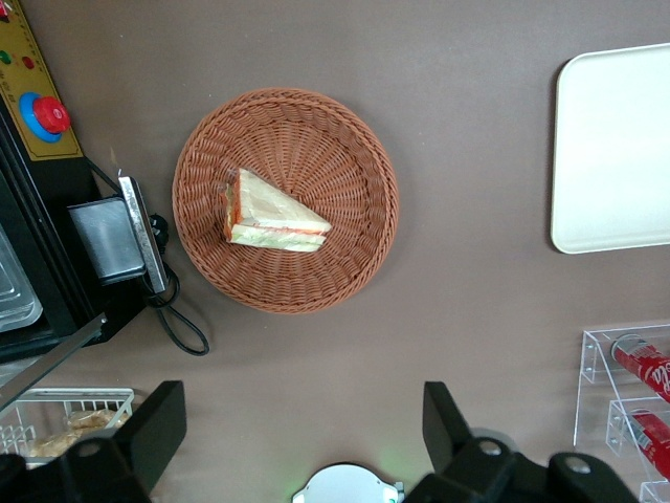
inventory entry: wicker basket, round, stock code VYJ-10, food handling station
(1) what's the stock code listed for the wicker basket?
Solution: the stock code listed is VYJ-10.
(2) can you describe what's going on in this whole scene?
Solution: it's a top-down view of a grey-brown work surface with a woven basket holding a wrapped sandwich in the middle. there's a white tray on the right above a clear rack of red cans, and a black machine with a yellow control panel on the left. a white wire basket with some wrapped items sits at the lower left, and dark gripper parts show along the bottom.
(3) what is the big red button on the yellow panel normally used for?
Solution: stopping a machine in an emergency
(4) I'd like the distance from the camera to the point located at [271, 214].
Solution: 48.2 cm
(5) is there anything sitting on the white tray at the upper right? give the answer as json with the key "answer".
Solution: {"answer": "no"}
